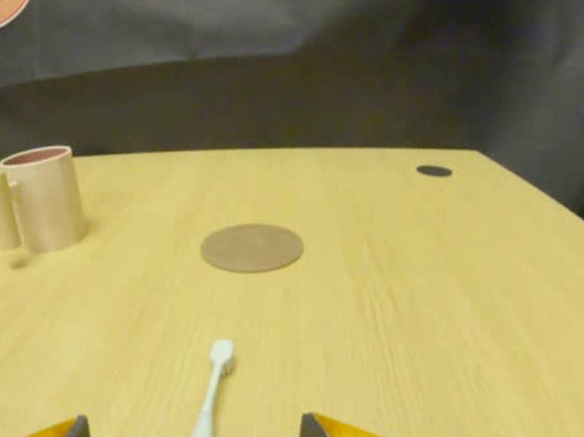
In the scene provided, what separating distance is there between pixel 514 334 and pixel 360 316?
12.2cm

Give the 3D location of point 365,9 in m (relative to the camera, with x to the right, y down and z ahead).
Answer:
(0.146, -0.402, 0.643)

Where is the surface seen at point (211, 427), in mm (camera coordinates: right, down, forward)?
(-37, 122, 191)

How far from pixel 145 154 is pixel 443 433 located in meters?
0.722

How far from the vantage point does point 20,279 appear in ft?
1.079

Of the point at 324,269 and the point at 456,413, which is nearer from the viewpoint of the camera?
the point at 456,413

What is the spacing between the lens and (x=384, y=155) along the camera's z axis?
2.324ft

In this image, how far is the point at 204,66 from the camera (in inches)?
27.82

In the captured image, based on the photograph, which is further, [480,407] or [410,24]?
[410,24]

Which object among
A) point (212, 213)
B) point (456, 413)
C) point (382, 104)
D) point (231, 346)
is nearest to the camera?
point (456, 413)

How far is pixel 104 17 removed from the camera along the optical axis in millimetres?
676

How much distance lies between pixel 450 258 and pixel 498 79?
1.614 feet

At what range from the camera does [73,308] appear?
296 mm

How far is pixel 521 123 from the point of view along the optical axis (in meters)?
0.696

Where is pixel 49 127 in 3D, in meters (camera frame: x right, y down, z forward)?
(-0.498, -0.228, 0.766)

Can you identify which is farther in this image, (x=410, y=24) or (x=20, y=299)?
(x=410, y=24)

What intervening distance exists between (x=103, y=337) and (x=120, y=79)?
0.635m

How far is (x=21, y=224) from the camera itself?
0.360 metres

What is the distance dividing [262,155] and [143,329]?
1.591 feet

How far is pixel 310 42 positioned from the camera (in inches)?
26.75

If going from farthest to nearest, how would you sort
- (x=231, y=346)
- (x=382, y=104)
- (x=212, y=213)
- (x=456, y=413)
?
(x=382, y=104)
(x=212, y=213)
(x=231, y=346)
(x=456, y=413)

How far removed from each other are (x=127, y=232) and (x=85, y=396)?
9.95 inches

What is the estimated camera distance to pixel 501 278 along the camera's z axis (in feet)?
1.136
